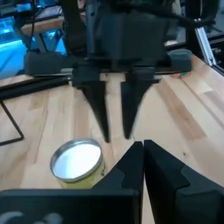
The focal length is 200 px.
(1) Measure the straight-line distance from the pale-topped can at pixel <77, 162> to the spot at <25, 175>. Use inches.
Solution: Around 7.6 inches, point to point.
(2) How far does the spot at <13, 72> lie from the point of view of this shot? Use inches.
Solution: Around 126.5 inches.
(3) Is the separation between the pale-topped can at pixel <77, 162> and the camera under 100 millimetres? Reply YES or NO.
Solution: NO
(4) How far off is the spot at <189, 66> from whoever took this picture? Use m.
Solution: Somewhere near 0.231 metres.
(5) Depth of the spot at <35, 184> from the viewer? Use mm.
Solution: It's 365 millimetres away.
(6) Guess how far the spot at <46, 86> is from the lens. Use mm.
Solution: Roughly 673 millimetres from the viewpoint.
